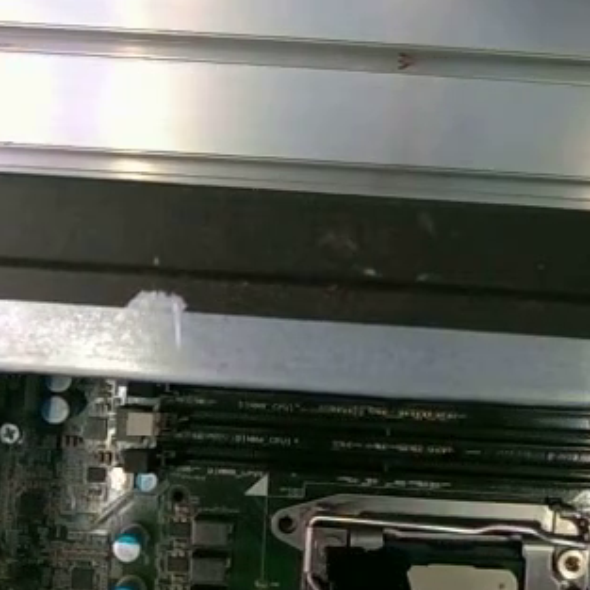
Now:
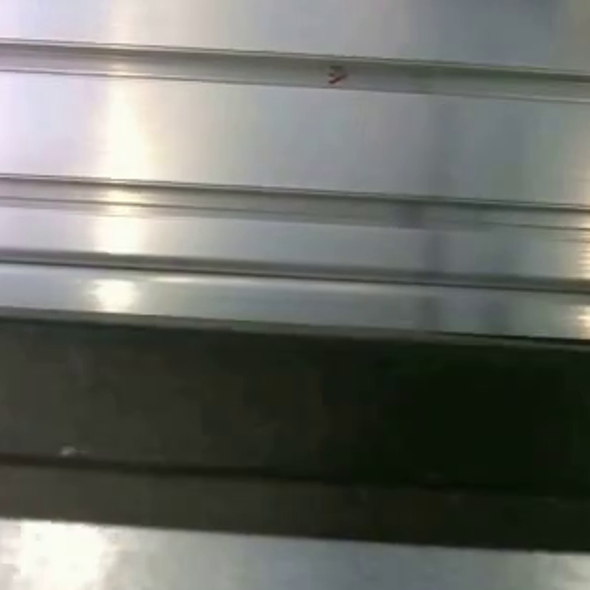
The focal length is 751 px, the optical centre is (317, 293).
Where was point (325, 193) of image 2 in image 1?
[395, 168]
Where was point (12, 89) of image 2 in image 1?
[113, 73]
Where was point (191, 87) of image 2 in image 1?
[275, 72]
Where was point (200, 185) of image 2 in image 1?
[283, 160]
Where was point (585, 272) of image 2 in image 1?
out of view
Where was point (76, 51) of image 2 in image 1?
[172, 39]
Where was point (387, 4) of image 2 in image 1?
out of view
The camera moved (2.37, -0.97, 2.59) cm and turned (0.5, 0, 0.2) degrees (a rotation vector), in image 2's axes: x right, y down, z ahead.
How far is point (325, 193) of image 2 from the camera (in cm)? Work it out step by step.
In image 1: (395, 168)
Lens distortion: small
Corrected for the turn = (395, 168) rotated by (-0.5, 0, -0.2) degrees = (394, 174)
Parallax in x = 394 - 325 = 69 px
Pixels from centre = 394 - 317 = 77 px
Depth = (focal length · move right - pixels from centre · move ahead) / parallax = (751 · 2.37 - 77 · 2.59) / 69 = (1779.87 - 199.43) / 69 = 1580.44 / 69 = 22.9 cm
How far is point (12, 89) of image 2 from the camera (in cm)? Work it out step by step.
In image 1: (113, 73)
Lens distortion: small
Corrected for the turn = (113, 73) rotated by (-0.5, 0, -0.2) degrees = (113, 81)
Parallax in x = 113 - 12 = 101 px
Pixels from centre = 113 - 317 = -204 px
Depth = (focal length · move right - pixels from centre · move ahead) / parallax = (751 · 2.37 - (-204) · 2.59) / 101 = (1779.87 - (-528.36)) / 101 = 2308.23 / 101 = 22.9 cm
